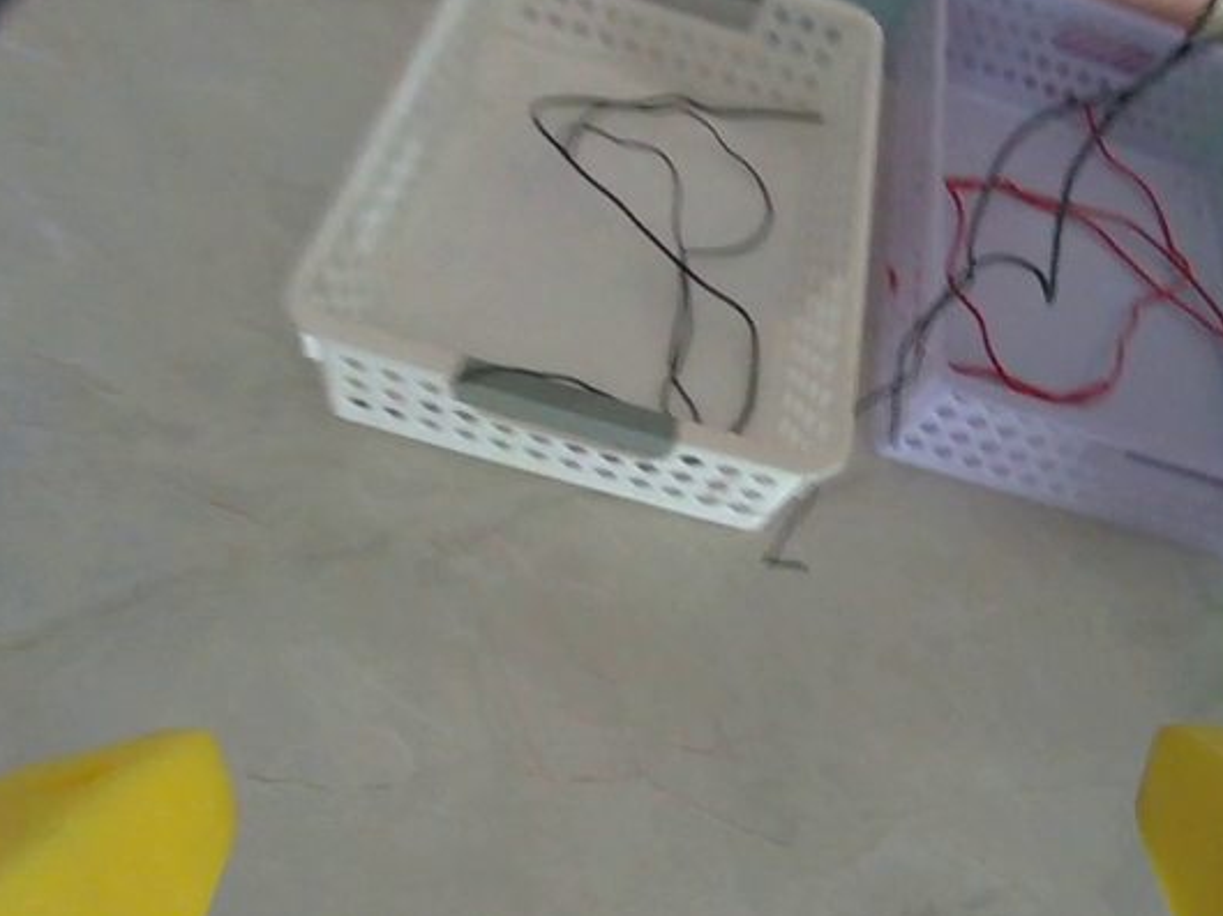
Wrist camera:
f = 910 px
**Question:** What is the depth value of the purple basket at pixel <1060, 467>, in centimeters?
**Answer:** 41.5 cm

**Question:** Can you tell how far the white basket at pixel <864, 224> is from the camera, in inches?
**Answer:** 15.8 in

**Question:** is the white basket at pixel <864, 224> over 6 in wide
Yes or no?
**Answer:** yes

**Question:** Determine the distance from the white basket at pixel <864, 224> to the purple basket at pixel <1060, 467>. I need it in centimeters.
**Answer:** 14.3 cm

